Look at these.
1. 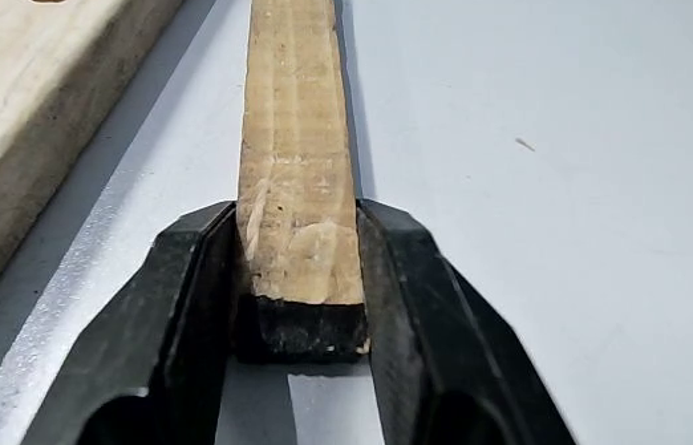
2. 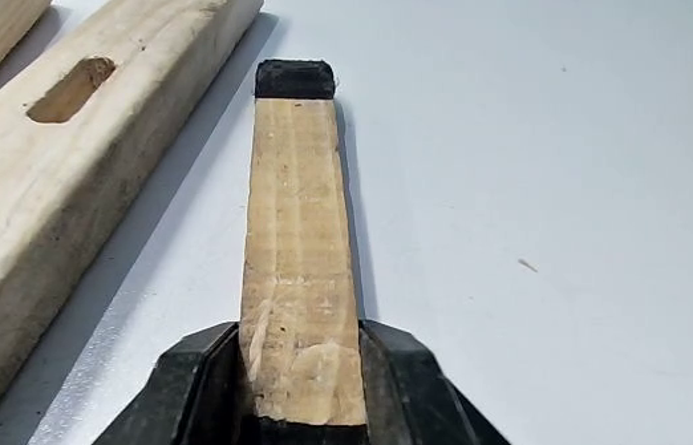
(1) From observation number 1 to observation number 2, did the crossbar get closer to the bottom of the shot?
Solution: yes
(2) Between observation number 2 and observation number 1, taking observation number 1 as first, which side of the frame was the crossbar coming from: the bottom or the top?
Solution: the top
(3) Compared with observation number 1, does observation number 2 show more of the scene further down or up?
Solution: up
